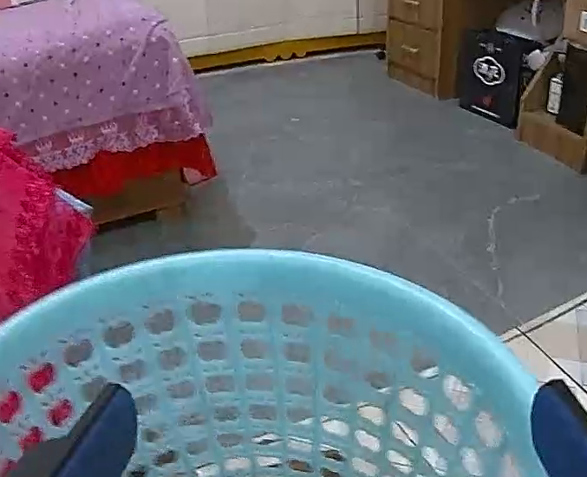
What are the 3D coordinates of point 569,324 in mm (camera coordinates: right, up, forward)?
(513, -163, 898)

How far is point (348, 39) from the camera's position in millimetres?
2658

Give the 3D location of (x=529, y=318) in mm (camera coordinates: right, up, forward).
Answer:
(439, -152, 925)

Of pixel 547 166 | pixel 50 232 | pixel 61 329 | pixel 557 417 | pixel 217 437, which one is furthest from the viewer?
pixel 547 166

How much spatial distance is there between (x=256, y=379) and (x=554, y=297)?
0.867 m

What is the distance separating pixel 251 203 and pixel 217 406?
1.076 metres

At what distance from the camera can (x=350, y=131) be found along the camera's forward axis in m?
1.723

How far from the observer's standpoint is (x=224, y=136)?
175.6 cm

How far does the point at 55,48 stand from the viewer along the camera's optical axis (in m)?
0.969

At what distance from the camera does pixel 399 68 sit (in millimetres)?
2175

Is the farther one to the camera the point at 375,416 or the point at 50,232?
the point at 50,232

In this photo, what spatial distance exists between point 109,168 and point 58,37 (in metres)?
0.309

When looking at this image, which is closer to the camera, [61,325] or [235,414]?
[61,325]

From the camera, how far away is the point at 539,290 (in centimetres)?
99.0

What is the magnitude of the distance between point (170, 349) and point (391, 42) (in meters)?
2.171

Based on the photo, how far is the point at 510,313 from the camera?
93.9 centimetres

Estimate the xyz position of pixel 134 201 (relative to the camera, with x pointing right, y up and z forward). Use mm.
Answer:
(-376, 86, 1226)

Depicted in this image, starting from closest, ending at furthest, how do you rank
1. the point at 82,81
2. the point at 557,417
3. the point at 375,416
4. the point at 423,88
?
the point at 557,417 < the point at 375,416 < the point at 82,81 < the point at 423,88

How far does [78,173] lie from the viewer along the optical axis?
1.095m

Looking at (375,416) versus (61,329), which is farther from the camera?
(375,416)

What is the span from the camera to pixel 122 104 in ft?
3.446

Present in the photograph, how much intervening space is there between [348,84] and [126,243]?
1310 millimetres

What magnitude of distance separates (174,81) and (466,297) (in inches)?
28.70
